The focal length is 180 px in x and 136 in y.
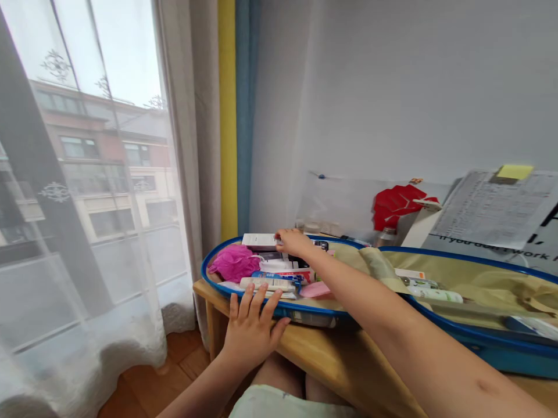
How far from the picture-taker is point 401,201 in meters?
0.727

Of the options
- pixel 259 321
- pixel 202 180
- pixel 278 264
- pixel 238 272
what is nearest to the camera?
pixel 259 321

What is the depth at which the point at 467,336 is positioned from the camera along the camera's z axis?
0.280 m

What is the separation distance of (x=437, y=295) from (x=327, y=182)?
69.9cm

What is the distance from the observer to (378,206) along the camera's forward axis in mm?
760

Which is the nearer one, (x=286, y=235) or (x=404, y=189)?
(x=286, y=235)

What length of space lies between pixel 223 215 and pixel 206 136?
373mm

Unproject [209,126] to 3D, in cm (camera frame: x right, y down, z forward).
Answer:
(-22.4, -34.9, 58.7)

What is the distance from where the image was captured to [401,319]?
0.681 feet

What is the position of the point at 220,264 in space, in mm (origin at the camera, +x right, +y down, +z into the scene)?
(-139, 173, 421)

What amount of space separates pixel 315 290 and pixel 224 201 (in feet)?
1.701

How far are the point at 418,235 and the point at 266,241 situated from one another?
1.806ft

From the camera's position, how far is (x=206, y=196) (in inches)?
27.01

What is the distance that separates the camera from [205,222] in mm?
723

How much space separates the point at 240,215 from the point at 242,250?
0.385 meters

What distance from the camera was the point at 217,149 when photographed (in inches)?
24.48

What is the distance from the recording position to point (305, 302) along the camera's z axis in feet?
1.163

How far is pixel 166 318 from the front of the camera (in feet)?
3.127

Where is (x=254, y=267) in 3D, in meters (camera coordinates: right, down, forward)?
(-0.061, 0.194, 0.448)

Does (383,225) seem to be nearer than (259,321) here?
No

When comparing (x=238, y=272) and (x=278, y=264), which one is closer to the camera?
(x=238, y=272)

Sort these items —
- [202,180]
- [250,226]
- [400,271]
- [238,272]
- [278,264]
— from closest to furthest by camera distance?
[238,272] → [278,264] → [400,271] → [202,180] → [250,226]

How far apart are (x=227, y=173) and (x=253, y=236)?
336 millimetres
